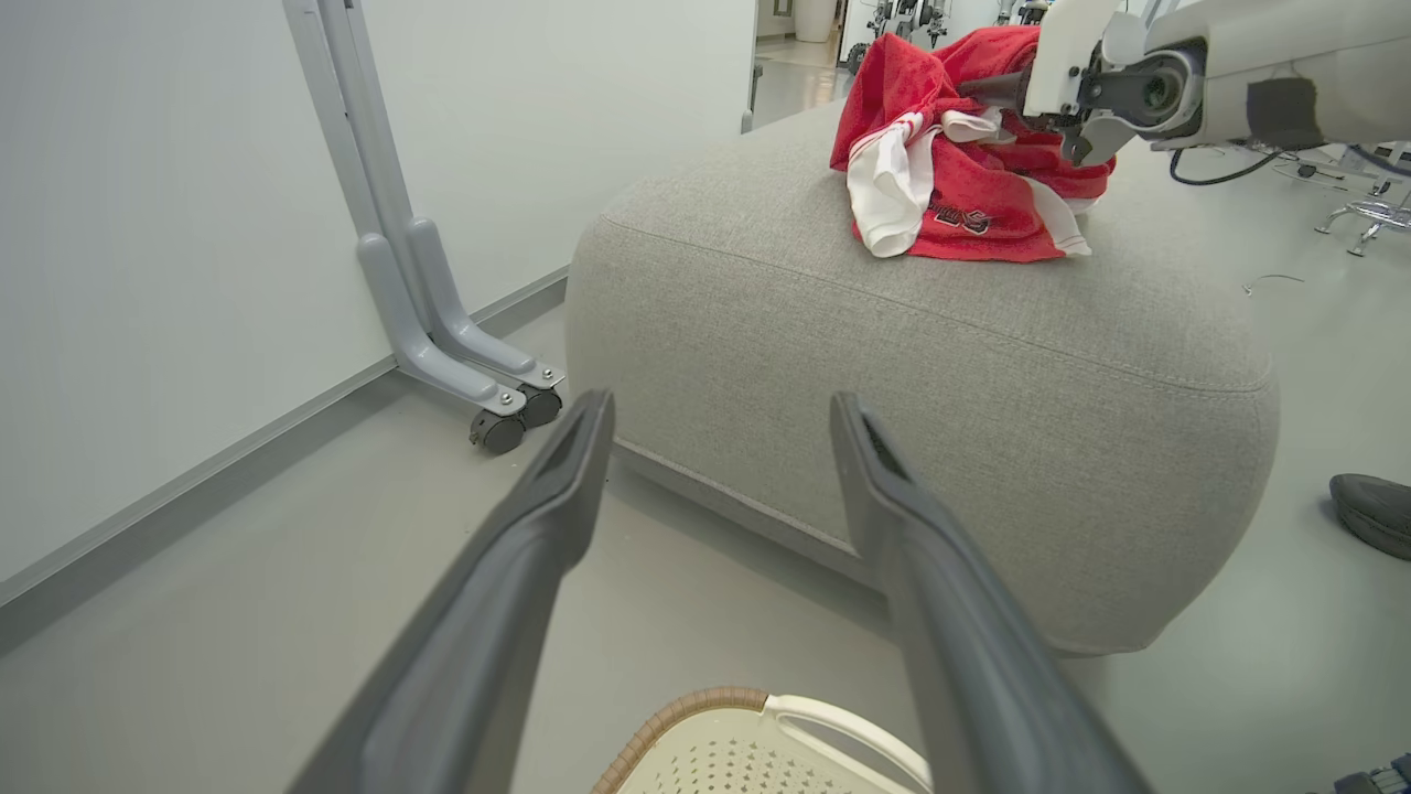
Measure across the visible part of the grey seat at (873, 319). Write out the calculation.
Actual size ≈ 50.1 cm
Edge pixels: (601, 214), (1269, 473)
Size in the image = √((1269 − 601)² + (473 − 214)²) = 716 px
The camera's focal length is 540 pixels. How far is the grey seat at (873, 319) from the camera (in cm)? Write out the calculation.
Distance = focal length × actual size / size in the image = 540 × 50.1 / 716 = 37.8 cm
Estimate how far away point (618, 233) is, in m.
0.46
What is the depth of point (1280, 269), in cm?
124.7
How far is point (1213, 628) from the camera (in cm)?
52.8
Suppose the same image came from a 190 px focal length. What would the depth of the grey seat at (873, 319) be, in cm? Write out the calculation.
Distance = focal length × actual size / size in the image = 190 × 50.1 / 716 = 13.3 cm
